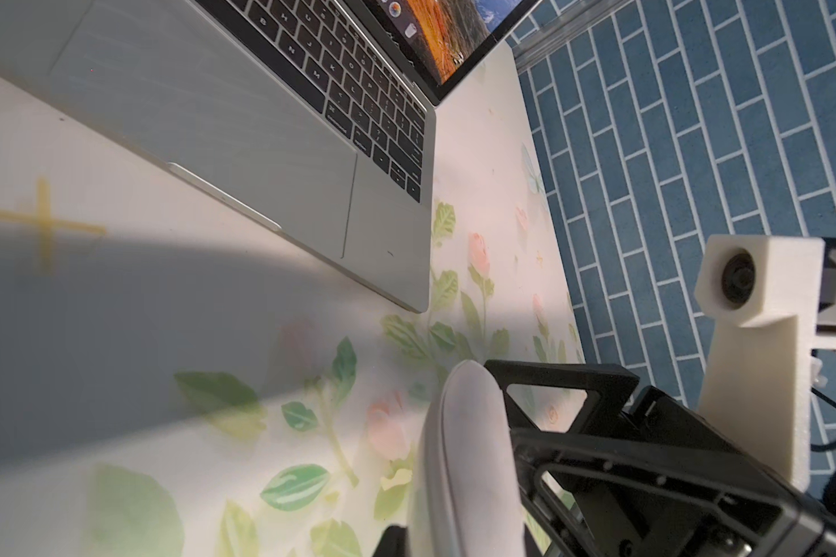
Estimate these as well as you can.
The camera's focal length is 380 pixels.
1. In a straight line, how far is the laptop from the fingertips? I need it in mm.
249mm
